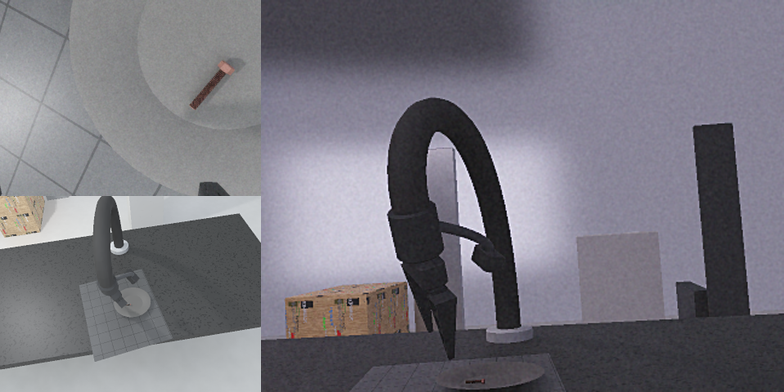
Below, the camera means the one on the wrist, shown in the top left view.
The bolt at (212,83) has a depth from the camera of 14.1 cm.
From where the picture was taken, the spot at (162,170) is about 15.0 cm away.
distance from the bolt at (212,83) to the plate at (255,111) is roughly 2.4 cm
